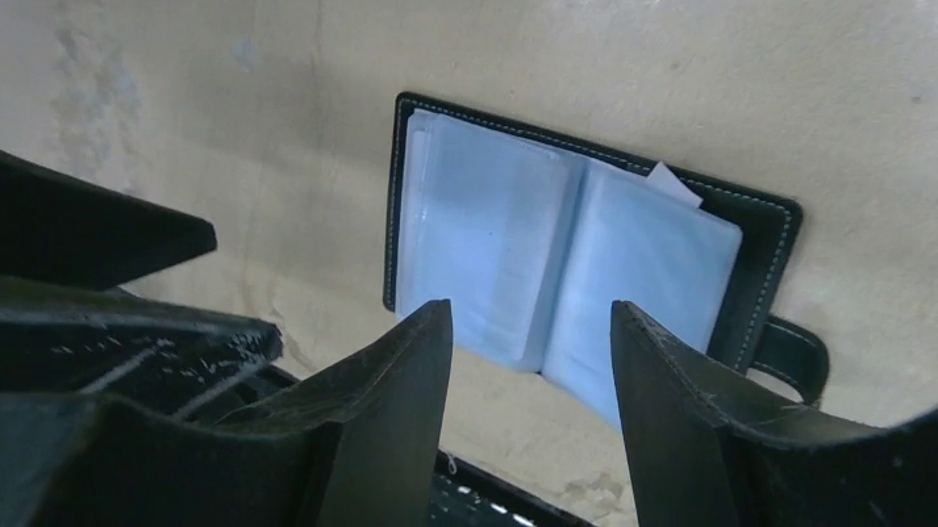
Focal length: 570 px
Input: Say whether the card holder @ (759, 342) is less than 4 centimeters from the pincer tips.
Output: no
